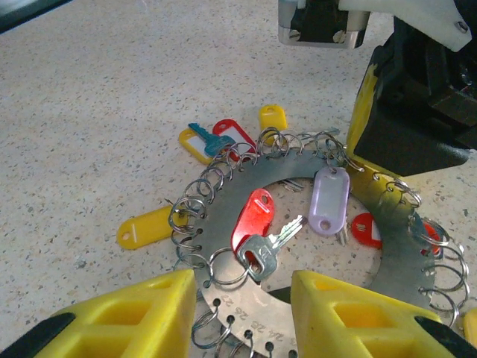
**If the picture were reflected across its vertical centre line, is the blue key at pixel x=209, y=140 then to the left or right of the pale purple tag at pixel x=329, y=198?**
Right

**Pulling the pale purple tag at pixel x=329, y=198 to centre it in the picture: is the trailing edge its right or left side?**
Right

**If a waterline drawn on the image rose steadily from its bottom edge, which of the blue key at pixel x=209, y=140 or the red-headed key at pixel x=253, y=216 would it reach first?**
The red-headed key

